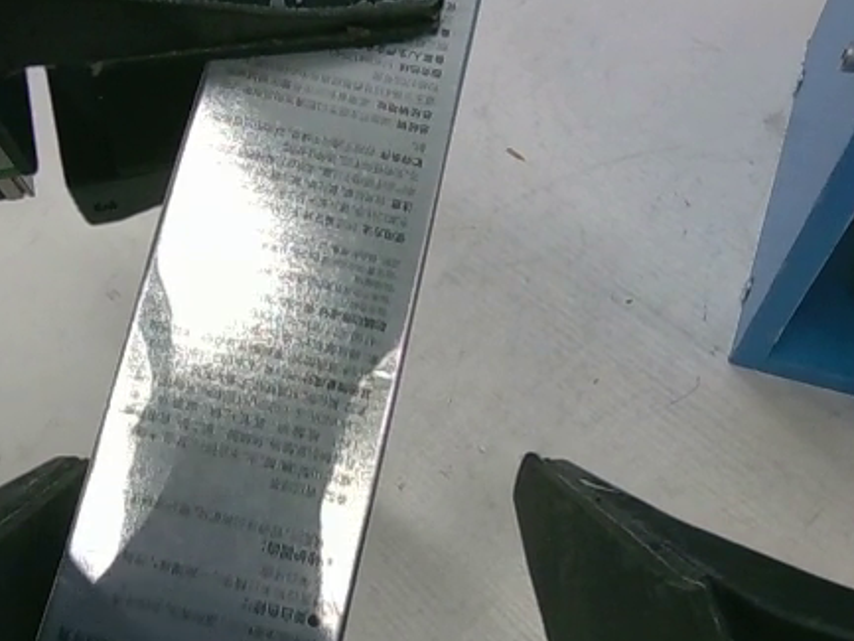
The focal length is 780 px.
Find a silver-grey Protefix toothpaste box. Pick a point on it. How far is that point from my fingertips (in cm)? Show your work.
Where the fingertips would meet: at (296, 466), depth ≈ 14.9 cm
Silver-grey Protefix toothpaste box: at (212, 557), depth ≈ 11.7 cm
Forward = object depth - fingertip depth = 11.7 - 14.9 = -3.2 cm
Right of the fingertips ≈ -1.2 cm
Down from the fingertips ≈ 1.0 cm
Total distance = sqrt(forward^2 + right^2 + down^2) = sqrt((-3.2)^2 + (-1.2)^2 + 1.0^2) = 3.6 cm
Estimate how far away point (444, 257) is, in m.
0.396
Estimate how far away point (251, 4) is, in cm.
12.3
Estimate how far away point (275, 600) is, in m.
0.116
